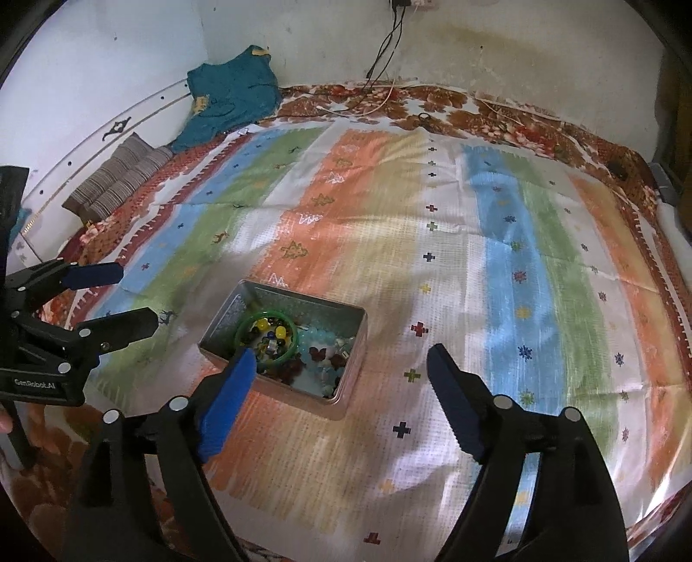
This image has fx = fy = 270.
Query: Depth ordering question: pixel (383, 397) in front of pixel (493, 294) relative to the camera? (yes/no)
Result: yes
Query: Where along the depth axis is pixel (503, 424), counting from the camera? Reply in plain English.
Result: The depth is 2.5 inches.
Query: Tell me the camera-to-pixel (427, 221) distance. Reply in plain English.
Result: I'd say 15.5 inches.
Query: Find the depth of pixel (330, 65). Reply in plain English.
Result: Estimated at 32.2 inches.
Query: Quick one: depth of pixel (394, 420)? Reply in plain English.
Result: Pixel (394, 420) sits about 8.8 inches away.
